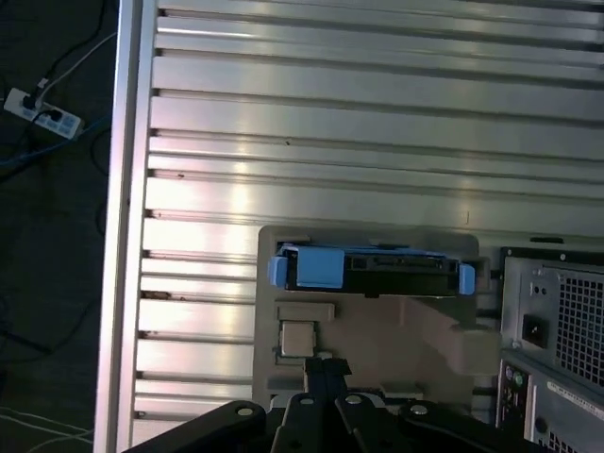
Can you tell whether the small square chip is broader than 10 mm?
Yes.
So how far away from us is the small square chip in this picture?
About 353 mm.
